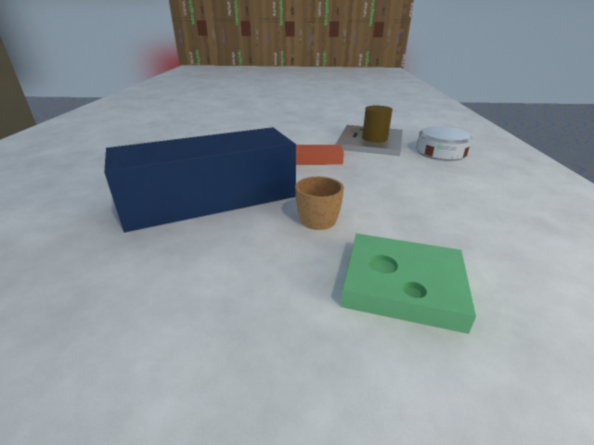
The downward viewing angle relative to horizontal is 32 deg.
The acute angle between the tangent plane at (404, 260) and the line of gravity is 90 deg.
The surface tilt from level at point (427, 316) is 90 deg.
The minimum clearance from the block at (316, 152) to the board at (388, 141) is 3 centimeters.
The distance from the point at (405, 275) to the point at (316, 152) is 29 centimeters.
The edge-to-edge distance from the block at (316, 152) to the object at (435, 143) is 14 centimeters.
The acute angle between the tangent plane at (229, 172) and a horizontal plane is 90 deg.
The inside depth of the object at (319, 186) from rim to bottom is 4 centimeters.
